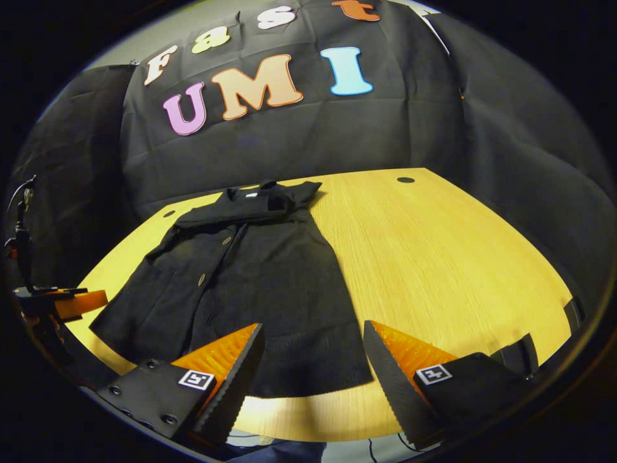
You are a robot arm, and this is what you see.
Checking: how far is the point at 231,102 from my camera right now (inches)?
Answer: 27.7 inches
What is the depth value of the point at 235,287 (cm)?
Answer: 26.2 centimeters
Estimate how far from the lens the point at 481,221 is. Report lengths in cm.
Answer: 30.2 centimeters
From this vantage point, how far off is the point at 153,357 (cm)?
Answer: 15.2 centimeters
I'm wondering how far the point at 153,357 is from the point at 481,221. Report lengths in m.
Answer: 0.562 meters
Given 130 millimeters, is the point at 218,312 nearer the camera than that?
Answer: No
